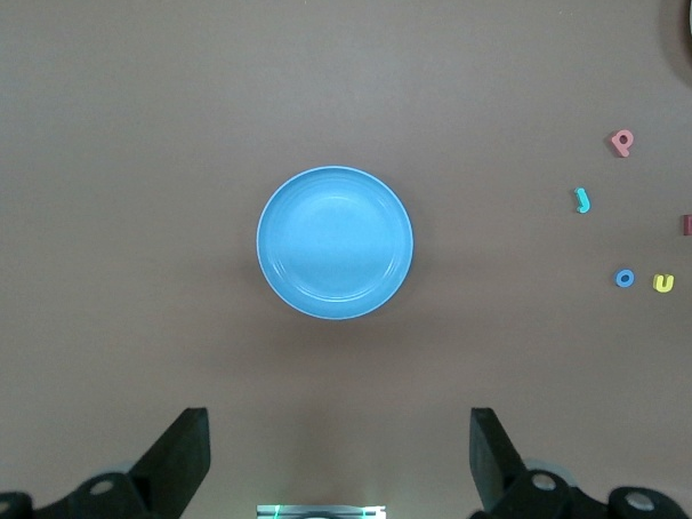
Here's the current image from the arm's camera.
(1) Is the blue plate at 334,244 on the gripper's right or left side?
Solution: Left.
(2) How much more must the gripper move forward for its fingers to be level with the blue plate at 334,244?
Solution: 41.9 centimetres.
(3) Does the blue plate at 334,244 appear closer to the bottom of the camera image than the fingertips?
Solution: No.
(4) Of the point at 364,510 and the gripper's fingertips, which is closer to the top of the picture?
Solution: The gripper's fingertips.
